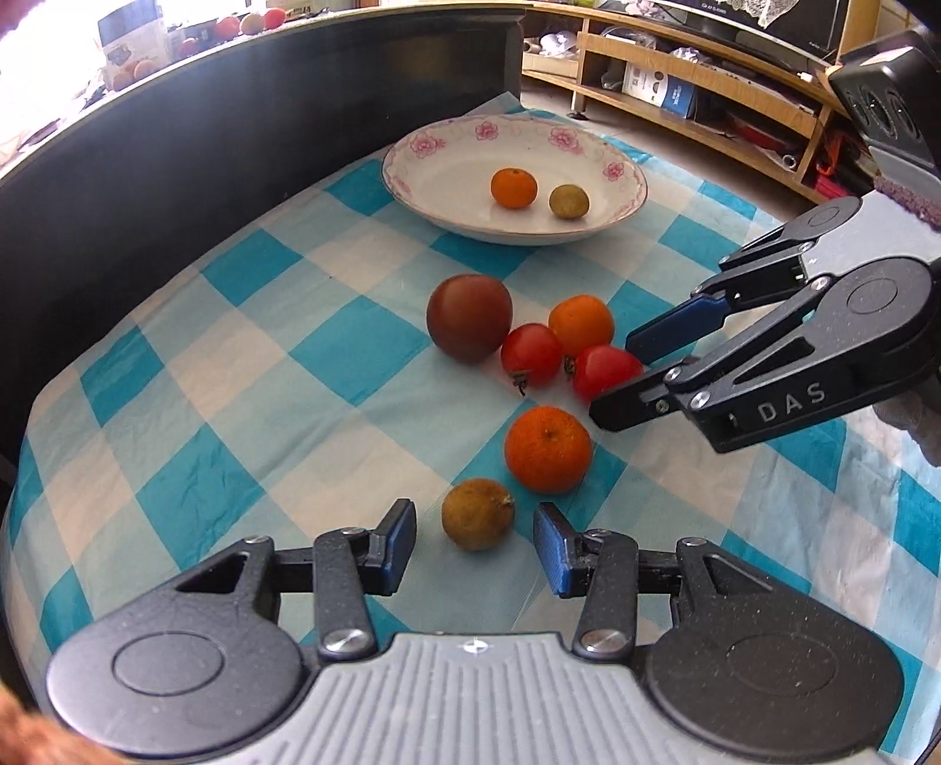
Where is the brown-green longan located with respect to the camera? Answer as x, y, z in cm, with axes x right, y up, z backward. -> 6.0, 13.2, -25.5
Measured from the camera, what are the coordinates of the dark plum along x right, y up, z backward? Please use cm. -> -0.2, 3.9, -18.9
